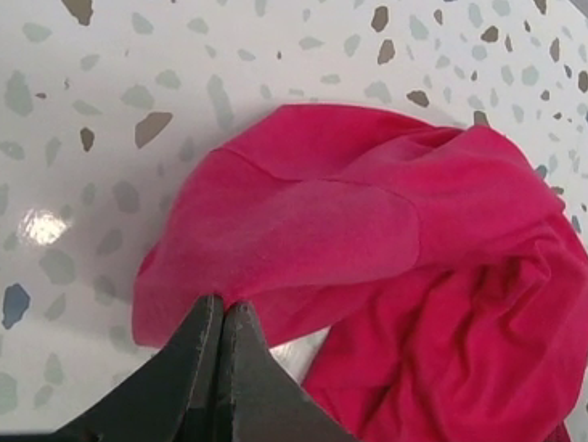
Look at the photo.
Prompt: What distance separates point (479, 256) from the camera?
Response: 0.369 m

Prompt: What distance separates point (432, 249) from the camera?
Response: 0.333 m

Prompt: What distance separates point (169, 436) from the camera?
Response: 0.073 m

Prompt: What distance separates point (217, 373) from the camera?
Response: 0.100 m

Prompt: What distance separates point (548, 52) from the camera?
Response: 0.511 m

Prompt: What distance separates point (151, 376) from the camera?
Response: 0.095 m

